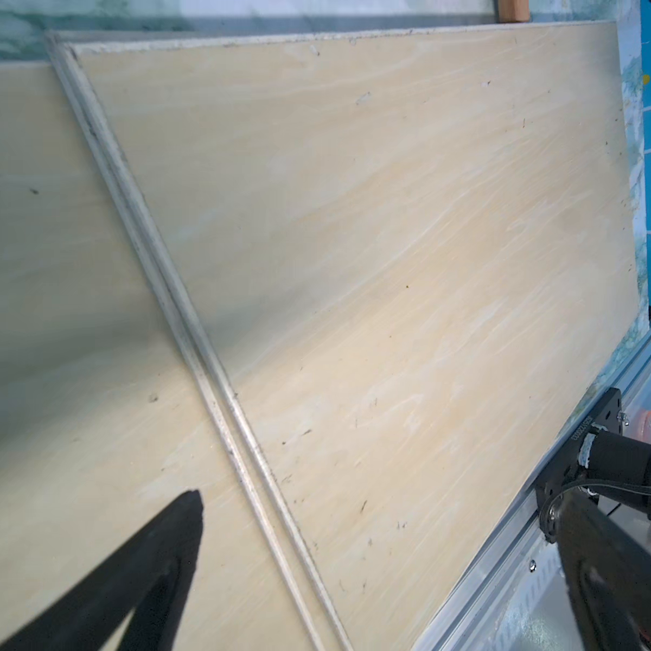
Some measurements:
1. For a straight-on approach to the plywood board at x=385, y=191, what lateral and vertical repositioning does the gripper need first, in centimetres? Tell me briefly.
Correction is 0.7 centimeters to the right and 5.1 centimeters up.
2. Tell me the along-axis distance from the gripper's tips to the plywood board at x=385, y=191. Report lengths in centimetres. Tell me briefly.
I'd say 13.8 centimeters.
